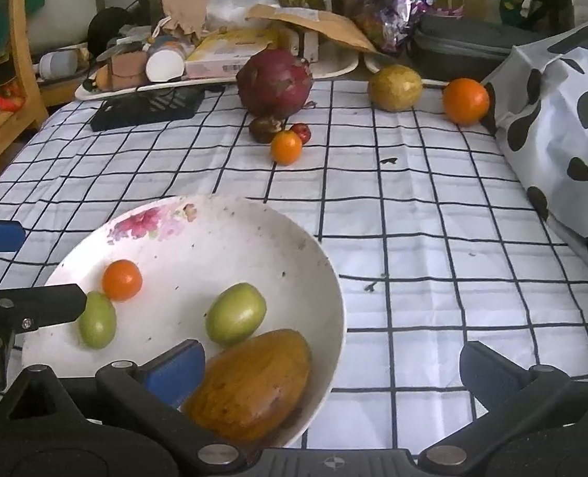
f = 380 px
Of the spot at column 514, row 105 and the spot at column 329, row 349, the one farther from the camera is the spot at column 514, row 105.
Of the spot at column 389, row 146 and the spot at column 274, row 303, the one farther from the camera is the spot at column 389, row 146.
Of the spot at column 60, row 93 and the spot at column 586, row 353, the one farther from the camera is the spot at column 60, row 93.
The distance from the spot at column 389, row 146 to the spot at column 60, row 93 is 89.9 centimeters.
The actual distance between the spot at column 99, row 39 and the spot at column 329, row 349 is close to 98.2 centimeters.
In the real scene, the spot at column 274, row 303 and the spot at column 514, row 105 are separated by 32.8 centimeters, point to point.
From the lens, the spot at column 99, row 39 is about 80.5 centimeters away.
